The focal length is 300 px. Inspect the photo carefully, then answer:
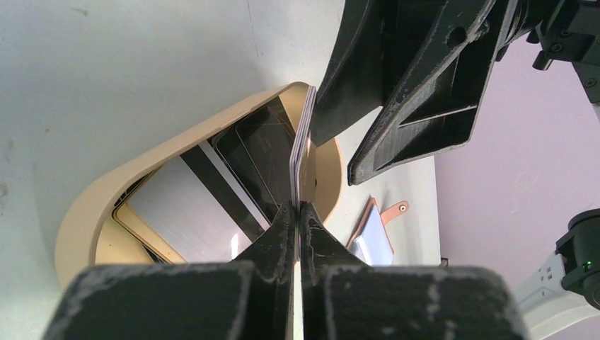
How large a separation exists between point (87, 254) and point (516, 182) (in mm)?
859

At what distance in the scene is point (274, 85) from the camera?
10.03 inches

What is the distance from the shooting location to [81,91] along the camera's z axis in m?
0.14

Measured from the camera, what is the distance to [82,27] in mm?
141

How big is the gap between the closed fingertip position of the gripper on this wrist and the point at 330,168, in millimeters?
111

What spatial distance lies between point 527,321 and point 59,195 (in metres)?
0.52

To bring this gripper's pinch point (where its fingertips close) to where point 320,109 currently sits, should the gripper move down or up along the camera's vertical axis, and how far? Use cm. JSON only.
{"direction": "up", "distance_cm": 5.2}

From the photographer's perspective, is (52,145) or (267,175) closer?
(52,145)

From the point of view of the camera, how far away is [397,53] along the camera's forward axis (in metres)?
0.17

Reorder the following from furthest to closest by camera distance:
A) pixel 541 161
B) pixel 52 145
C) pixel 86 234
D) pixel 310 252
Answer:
pixel 541 161, pixel 52 145, pixel 86 234, pixel 310 252

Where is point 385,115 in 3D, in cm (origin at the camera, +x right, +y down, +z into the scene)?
(4.1, -2.7, 14.8)

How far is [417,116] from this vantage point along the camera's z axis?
0.526 feet

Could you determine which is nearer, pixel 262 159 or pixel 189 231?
pixel 189 231

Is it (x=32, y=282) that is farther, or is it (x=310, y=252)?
(x=32, y=282)

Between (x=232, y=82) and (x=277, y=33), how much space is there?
0.08 metres

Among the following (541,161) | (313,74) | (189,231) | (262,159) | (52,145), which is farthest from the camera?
(541,161)

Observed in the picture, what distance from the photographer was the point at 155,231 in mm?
144

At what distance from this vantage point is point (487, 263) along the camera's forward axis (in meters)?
0.78

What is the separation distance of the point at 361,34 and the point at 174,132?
11.9 centimetres

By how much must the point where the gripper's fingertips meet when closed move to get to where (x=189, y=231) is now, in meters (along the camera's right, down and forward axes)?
(-0.057, 0.014, 0.010)

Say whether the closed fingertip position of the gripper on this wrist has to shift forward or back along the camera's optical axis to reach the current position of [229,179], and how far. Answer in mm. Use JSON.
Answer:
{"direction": "forward", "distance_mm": 33}

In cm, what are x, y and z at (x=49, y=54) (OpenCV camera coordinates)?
(-10.9, -5.0, 13.0)

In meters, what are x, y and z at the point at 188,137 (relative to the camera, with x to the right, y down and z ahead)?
(-0.056, -0.017, 0.151)

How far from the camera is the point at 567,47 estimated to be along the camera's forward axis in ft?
0.63

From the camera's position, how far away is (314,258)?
0.08m

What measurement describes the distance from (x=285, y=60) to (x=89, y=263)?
0.723ft

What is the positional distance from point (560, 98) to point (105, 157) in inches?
34.08
